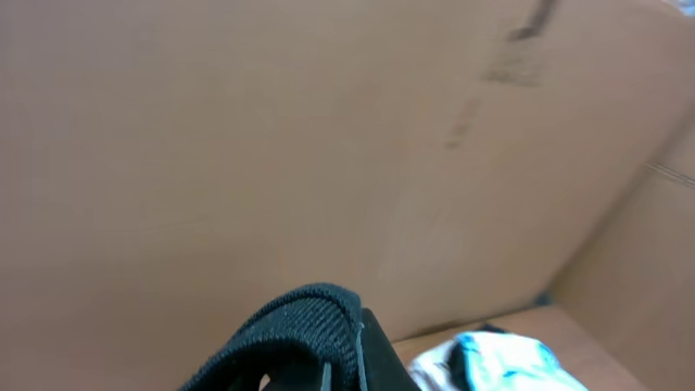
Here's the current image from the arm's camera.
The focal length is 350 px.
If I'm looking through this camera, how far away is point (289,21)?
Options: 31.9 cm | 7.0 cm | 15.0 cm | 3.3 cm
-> 31.9 cm
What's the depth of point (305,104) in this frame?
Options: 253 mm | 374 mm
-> 374 mm
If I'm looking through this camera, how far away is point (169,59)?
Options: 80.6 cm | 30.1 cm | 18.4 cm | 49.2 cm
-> 30.1 cm
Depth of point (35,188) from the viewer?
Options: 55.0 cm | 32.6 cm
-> 32.6 cm
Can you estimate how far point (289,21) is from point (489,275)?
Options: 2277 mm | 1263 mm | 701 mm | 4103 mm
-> 701 mm
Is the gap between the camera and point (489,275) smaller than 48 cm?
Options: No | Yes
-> No
